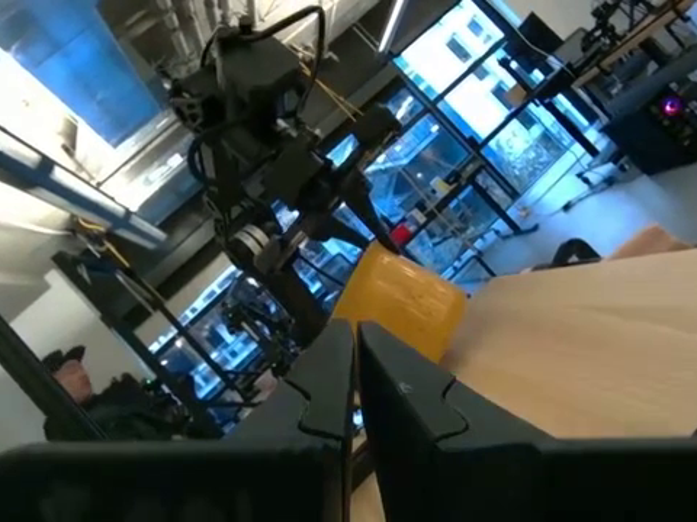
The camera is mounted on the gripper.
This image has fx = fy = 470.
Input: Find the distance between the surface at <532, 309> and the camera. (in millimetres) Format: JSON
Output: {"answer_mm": 389}
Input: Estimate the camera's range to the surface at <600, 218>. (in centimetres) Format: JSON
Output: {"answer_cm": 355.7}
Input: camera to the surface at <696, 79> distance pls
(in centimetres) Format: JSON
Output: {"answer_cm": 328.6}
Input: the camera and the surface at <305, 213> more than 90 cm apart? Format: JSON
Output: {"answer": false}
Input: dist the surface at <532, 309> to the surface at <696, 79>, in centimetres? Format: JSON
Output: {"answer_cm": 383.7}
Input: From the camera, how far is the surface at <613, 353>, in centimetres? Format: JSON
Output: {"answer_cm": 26.2}
